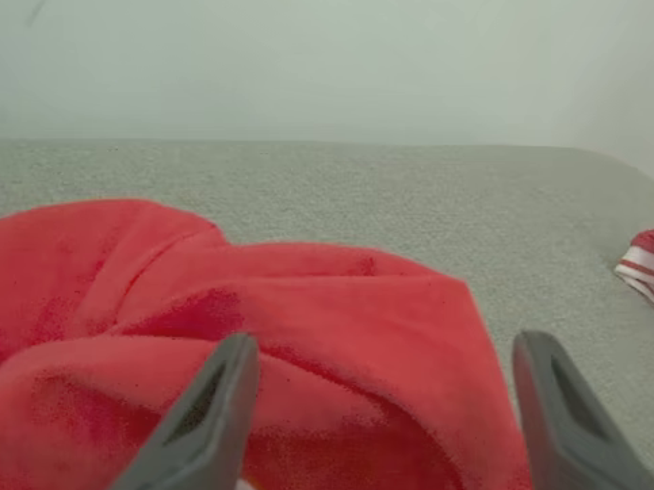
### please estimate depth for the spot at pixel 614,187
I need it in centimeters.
50

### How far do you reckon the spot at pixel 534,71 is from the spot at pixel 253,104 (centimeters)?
29

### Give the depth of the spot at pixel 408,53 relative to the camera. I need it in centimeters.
56

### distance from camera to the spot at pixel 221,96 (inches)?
20

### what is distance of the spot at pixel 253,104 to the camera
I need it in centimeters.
52

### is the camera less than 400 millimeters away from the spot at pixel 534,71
No

